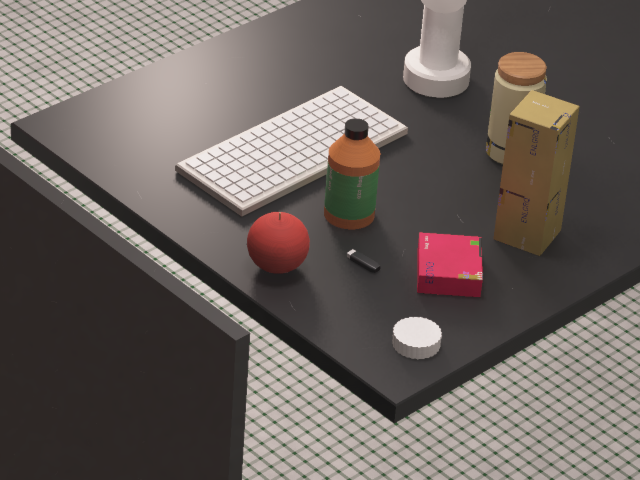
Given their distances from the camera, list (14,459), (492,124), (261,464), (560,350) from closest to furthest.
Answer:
(14,459), (492,124), (261,464), (560,350)

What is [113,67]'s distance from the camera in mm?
4922

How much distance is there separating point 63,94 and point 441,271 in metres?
1.950

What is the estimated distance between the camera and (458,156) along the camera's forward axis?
3.277 m

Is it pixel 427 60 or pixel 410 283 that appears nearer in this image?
pixel 410 283

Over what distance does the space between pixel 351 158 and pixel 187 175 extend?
0.242 m

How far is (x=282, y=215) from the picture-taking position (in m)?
3.026

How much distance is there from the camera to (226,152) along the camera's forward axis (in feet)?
10.575

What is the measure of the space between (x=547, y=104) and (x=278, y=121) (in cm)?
41.8

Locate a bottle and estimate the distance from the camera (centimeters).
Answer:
(352,178), 308.3 centimeters

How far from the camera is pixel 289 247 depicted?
3.003 meters

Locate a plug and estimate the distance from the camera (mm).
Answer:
(363,261), 3063 mm

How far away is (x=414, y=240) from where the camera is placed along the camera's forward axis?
10.237 ft

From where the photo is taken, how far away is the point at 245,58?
135.39 inches

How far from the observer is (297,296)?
3013 millimetres

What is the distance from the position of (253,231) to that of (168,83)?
0.431 m

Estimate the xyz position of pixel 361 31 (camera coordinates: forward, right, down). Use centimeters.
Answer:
(351.5, 5.9, -29.8)

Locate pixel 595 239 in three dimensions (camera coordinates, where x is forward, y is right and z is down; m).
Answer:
(3.146, 0.353, -0.001)

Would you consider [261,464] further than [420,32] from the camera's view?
Yes
